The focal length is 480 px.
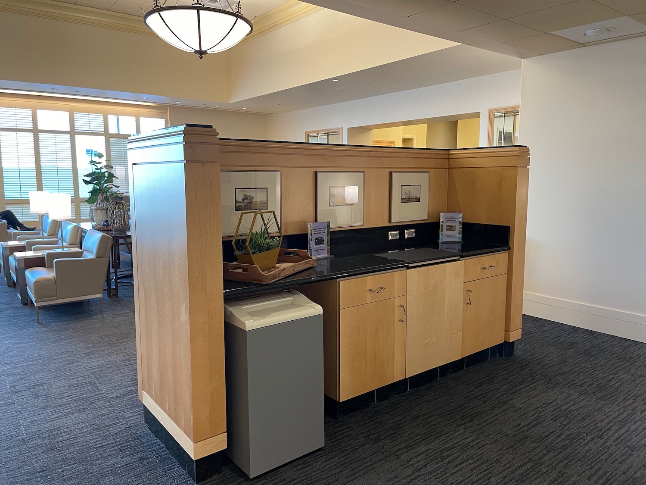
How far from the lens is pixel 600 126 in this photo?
4.44 meters

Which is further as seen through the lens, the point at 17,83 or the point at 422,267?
the point at 17,83

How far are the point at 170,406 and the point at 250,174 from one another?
137 cm

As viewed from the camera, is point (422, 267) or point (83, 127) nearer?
point (422, 267)

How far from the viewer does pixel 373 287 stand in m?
2.83

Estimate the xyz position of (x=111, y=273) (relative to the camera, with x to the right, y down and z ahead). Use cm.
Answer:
(-317, 46, 719)

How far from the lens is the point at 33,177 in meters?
9.68

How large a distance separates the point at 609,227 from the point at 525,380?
6.46ft

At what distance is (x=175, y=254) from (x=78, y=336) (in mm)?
2780

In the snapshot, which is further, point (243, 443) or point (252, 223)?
point (252, 223)

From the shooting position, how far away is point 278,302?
247 centimetres

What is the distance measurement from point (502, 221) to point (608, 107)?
5.61ft

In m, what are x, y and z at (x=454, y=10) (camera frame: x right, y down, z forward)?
(0.98, -1.73, 3.57)

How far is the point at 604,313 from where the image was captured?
14.9 ft

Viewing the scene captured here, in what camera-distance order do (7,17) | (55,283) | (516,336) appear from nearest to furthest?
(516,336), (55,283), (7,17)

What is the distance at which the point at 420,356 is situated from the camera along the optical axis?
10.4 feet

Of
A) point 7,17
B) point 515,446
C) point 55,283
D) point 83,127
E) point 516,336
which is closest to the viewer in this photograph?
point 515,446

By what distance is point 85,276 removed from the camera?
5.03 m

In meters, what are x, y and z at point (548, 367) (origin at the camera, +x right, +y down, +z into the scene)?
(1.70, 0.95, 3.63)

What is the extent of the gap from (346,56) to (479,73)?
1931 mm

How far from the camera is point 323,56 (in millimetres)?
7543

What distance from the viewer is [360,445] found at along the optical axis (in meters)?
2.57

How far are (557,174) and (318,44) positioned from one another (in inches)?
178
